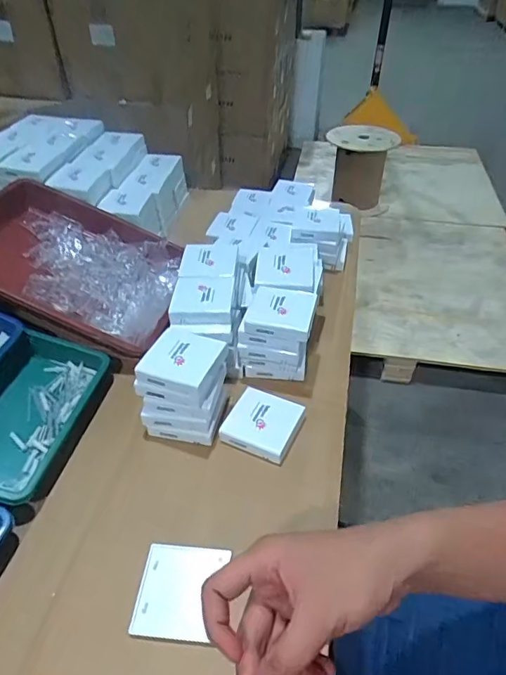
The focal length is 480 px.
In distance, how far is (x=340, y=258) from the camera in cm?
88.4

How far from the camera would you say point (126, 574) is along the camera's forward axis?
544 millimetres

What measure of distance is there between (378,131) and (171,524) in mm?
2016

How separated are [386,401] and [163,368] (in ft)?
4.237

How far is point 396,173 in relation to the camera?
8.412 ft

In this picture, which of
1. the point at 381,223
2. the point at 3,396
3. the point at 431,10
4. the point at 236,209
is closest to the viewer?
the point at 3,396

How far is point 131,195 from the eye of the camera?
0.872 meters

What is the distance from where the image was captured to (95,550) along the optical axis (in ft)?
1.782

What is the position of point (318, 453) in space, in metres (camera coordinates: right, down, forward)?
(0.092, 0.165, 0.673)

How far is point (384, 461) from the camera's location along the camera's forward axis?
1.396 metres

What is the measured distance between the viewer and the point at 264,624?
0.317 m

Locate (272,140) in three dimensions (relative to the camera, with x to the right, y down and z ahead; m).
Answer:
(0.098, -1.003, 2.422)

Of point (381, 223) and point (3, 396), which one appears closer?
point (3, 396)

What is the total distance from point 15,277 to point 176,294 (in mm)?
267

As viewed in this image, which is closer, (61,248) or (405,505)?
(61,248)

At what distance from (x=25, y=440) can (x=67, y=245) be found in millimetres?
347

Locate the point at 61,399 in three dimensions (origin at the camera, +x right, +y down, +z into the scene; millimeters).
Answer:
(-259, 84, 643)

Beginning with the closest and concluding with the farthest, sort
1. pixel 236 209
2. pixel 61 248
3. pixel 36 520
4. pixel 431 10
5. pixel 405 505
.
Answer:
1. pixel 36 520
2. pixel 61 248
3. pixel 236 209
4. pixel 405 505
5. pixel 431 10

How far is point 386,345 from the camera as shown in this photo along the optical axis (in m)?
1.649

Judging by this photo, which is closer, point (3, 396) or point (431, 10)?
point (3, 396)

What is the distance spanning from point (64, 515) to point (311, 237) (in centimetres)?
58.0

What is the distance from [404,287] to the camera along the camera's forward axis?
194.8 centimetres

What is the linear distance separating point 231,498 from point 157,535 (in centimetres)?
9.8
